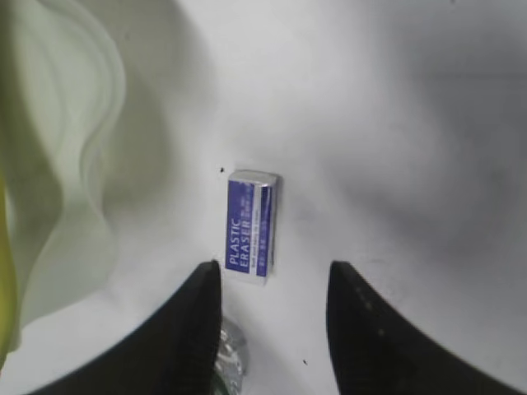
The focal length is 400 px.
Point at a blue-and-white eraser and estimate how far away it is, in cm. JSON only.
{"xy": [251, 202], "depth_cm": 18.3}
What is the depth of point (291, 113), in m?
0.175
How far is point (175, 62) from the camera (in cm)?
18.2
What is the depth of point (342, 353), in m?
0.100
